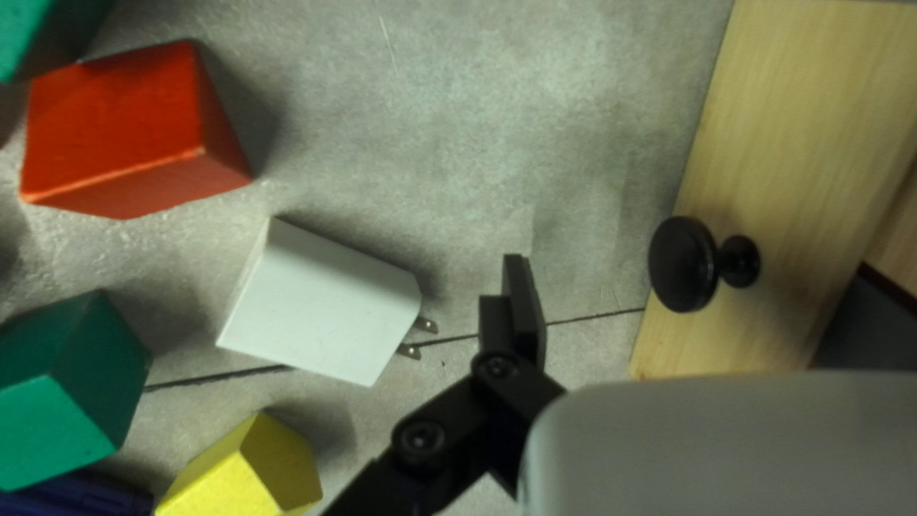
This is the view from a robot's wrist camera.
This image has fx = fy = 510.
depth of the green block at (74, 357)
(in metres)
0.137 metres
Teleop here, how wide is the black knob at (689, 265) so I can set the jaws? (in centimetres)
3.5 centimetres
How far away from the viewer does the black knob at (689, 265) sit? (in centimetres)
16.7 centimetres
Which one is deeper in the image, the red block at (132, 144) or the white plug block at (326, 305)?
the white plug block
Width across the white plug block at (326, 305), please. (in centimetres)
5.3 centimetres
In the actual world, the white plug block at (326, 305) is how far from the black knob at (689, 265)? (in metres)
0.117 metres
